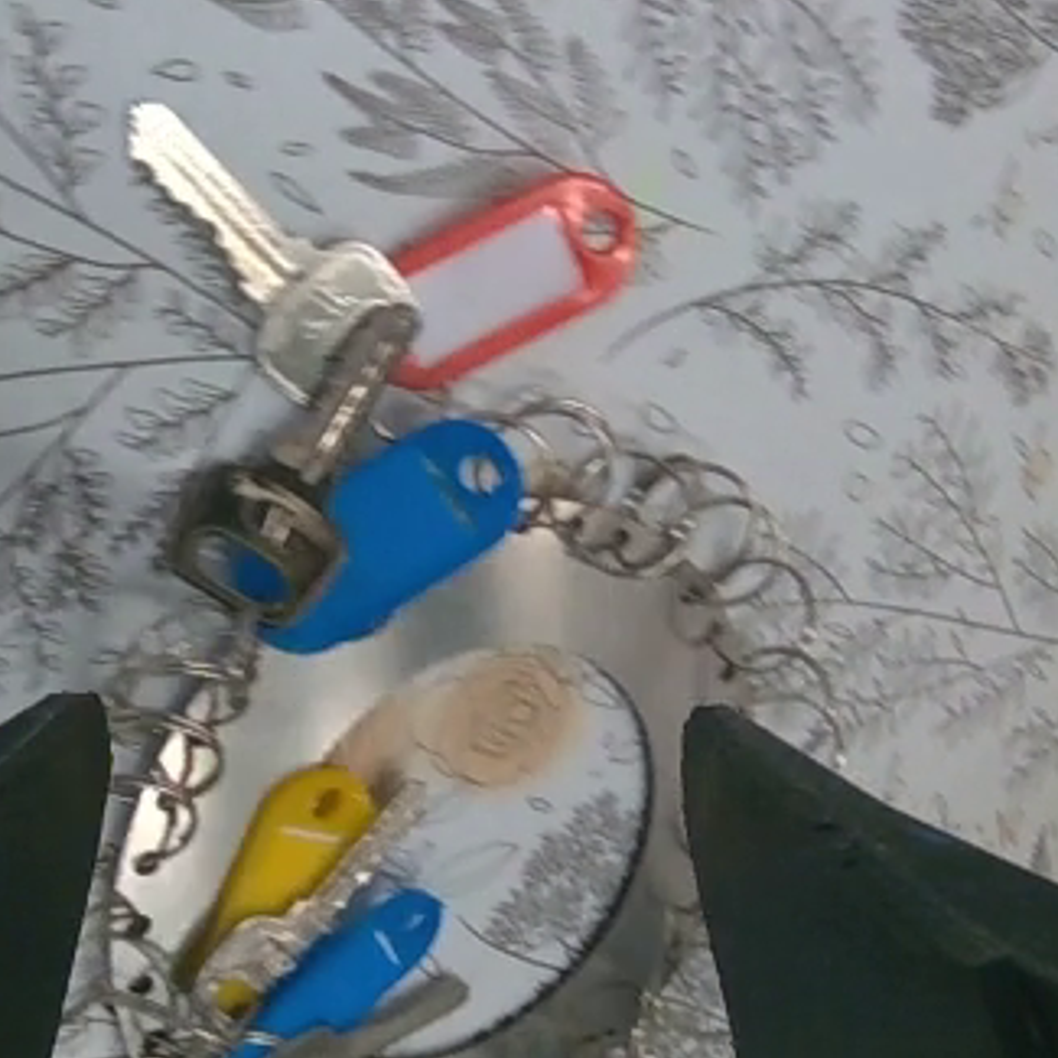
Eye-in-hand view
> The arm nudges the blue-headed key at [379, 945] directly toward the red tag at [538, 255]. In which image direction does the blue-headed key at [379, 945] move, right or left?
right
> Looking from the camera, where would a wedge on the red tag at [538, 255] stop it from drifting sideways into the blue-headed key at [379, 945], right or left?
left
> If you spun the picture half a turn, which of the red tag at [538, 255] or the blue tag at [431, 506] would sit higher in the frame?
the blue tag
